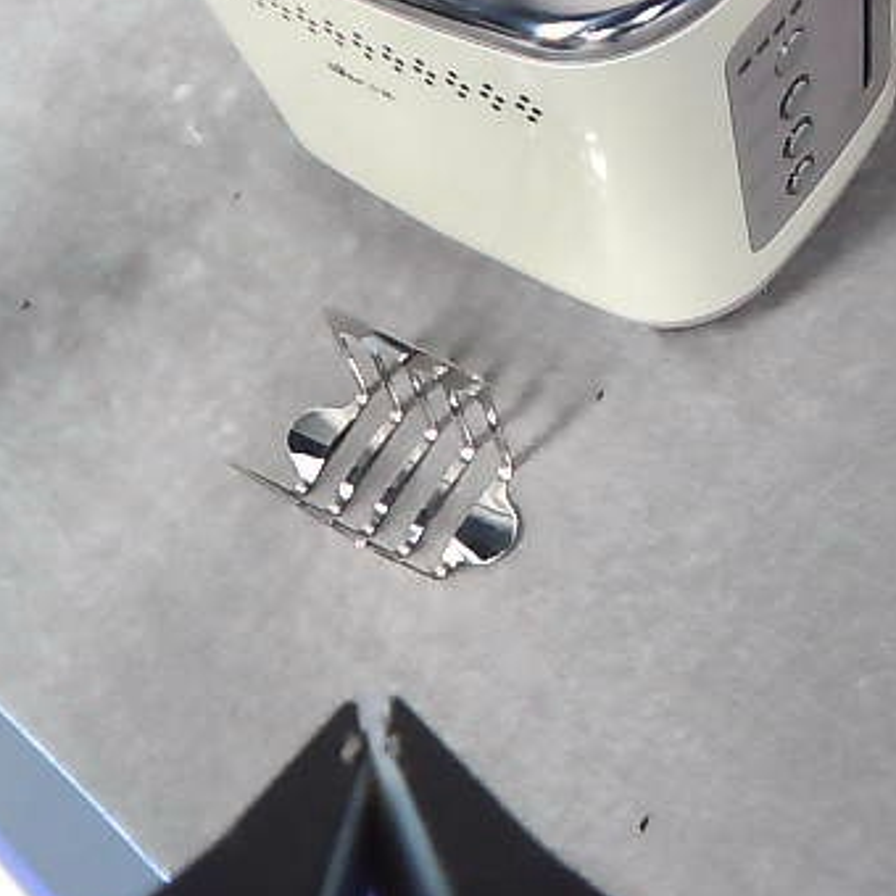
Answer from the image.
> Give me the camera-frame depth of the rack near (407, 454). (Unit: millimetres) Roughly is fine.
493 mm
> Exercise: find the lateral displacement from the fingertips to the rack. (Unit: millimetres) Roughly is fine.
right 14 mm
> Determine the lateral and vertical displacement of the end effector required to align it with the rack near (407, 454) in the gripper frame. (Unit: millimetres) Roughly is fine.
right 14 mm / down 88 mm
